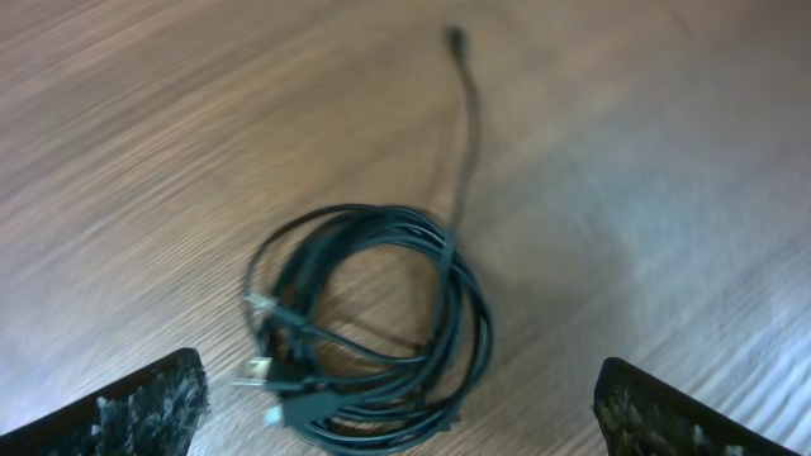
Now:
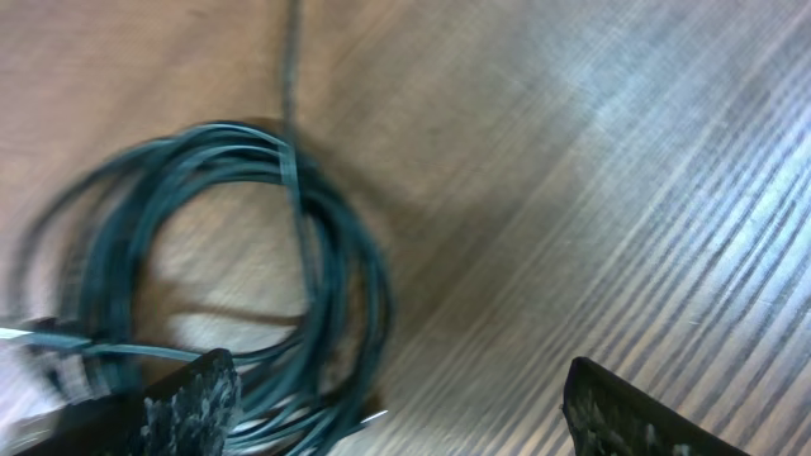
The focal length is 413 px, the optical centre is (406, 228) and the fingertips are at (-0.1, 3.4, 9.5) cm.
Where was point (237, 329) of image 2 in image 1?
[374, 340]
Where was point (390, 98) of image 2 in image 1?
[507, 220]
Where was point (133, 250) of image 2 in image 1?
[326, 270]
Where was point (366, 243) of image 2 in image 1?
[479, 308]
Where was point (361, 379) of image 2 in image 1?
[461, 395]
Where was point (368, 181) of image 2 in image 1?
[485, 268]
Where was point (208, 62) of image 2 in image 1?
[397, 164]
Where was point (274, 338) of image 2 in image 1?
[399, 353]
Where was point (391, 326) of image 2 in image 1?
[485, 368]
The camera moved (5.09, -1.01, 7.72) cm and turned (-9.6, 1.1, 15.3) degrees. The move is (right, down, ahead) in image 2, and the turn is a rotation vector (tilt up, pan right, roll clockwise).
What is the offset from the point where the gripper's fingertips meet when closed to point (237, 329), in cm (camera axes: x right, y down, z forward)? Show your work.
In image 1: (374, 340)
Lens distortion: small
Corrected for the turn = (374, 340) rotated by (9.6, -1.1, -15.3) degrees = (388, 274)
Disparity in x = 388 - 237 = 151 px
Pixels from centre = 388 - 406 = -18 px
Depth = (focal length · move right - pixels from centre · move ahead) / disparity = (413 · 5.09 - (-18) · 7.72) / 151 = (2102.17 - (-138.96)) / 151 = 2241.13 / 151 = 14.8 cm
Right of the camera = (x - centre x) · depth / focal length = (237 - 406) · 14.8 / 413 = -6.1 cm
Down from the camera = (y - centre y) · depth / focal length = (329 - 228) · 14.8 / 413 = 3.6 cm
From the fingertips = (right, down, depth) - fingertips = (-6.1, 3.6, 14.8) - (-0.1, 3.4, 9.5) = (-6.0, 0.2, 5.3) cm
Would closing now pinch that exact spot? no
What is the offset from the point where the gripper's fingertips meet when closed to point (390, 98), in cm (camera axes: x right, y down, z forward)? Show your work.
In image 1: (507, 220)
Lens distortion: small
Corrected for the turn = (507, 220) rotated by (9.6, -1.1, -15.3) degrees = (486, 125)
Disparity in x = 486 - 390 = 96 px
Pixels from centre = 486 - 406 = 80 px
Depth = (focal length · move right - pixels from centre · move ahead) / disparity = (413 · 5.09 - 80 · 7.72) / 96 = (2102.17 - 617.6) / 96 = 1484.57 / 96 = 15.5 cm
Right of the camera = (x - centre x) · depth / focal length = (390 - 406) · 15.5 / 413 = -0.6 cm
Down from the camera = (y - centre y) · depth / focal length = (98 - 228) · 15.5 / 413 = -4.9 cm
From the fingertips = (right, down, depth) - fingertips = (-0.6, -4.9, 15.5) - (-0.1, 3.4, 9.5) = (-0.5, -8.3, 6.0) cm
Would closing now pinch that exact spot? no
